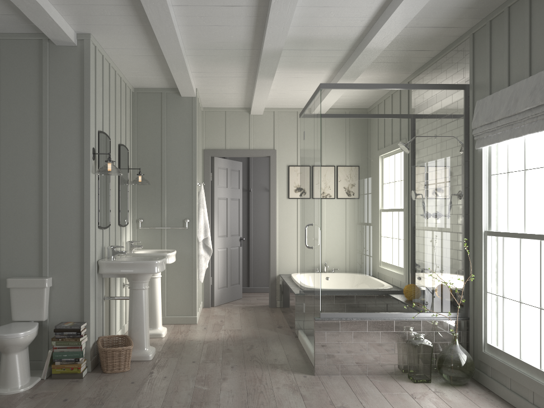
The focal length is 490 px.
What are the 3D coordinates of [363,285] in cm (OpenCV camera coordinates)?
(74, 66, 406)

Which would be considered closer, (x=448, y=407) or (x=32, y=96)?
(x=448, y=407)

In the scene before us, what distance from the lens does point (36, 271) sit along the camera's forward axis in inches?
155

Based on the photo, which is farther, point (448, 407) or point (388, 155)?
point (388, 155)

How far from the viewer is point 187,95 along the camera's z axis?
5776 millimetres

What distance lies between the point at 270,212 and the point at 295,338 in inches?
85.7

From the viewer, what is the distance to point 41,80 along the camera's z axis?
3975 millimetres

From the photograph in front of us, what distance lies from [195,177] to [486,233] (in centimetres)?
323

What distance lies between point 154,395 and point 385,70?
12.5ft

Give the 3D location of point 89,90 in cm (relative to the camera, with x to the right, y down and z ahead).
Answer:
(-150, -93, 400)

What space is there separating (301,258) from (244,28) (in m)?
2.32

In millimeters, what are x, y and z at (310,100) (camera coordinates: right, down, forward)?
(350, -937, 4532)

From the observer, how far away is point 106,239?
178 inches

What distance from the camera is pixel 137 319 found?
4.33m

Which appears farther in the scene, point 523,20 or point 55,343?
point 55,343

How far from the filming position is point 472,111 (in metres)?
4.05

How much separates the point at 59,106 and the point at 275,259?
3.75 metres

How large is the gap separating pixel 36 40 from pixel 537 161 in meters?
3.85

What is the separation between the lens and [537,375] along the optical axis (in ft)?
10.5

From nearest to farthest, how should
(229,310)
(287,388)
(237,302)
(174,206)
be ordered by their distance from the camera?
1. (287,388)
2. (174,206)
3. (229,310)
4. (237,302)

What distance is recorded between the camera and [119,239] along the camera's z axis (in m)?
5.06

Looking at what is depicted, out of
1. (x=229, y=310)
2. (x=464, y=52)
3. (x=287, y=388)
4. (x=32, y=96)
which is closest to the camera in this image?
(x=287, y=388)

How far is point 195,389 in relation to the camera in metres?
3.61
